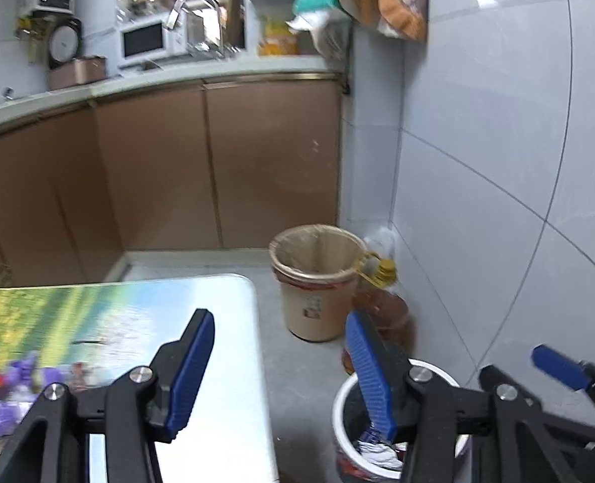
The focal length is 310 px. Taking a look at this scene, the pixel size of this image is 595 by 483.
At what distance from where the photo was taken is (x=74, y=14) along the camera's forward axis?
1.015 metres

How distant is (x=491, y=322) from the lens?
43.2 centimetres

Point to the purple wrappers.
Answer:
(4,392)

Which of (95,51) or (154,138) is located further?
(95,51)

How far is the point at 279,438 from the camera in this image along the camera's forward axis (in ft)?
2.089

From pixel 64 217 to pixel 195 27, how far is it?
1.104m

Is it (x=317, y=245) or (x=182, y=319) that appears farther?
(x=317, y=245)

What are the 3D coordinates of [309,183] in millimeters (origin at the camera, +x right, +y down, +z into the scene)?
(44, -206, 1082)

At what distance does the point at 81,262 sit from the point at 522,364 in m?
1.207

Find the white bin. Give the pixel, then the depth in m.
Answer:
[342,399], 0.471 m

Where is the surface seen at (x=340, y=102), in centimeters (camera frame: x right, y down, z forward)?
(14.7, -45.8, 93.8)

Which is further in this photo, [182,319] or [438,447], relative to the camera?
[182,319]

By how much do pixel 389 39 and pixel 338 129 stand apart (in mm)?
366

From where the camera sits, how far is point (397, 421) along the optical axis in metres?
0.066

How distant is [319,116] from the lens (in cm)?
96.1

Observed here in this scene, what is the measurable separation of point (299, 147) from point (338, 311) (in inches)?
21.83

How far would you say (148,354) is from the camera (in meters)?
0.319

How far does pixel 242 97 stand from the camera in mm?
916

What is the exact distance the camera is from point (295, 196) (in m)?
1.107
